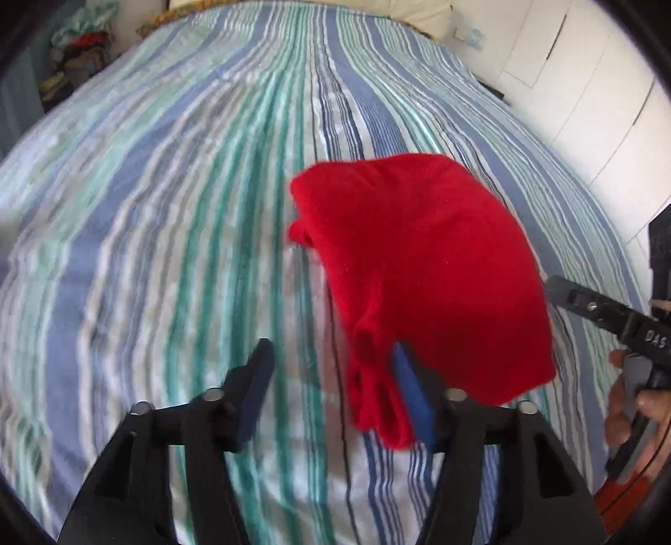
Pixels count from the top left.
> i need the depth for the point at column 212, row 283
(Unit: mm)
150mm
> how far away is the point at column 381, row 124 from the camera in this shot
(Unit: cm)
30.3cm
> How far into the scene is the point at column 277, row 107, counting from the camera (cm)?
29.2cm
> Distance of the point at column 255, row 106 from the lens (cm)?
28.8cm
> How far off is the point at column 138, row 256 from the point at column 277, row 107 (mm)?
267mm
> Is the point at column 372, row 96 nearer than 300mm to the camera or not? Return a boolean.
false
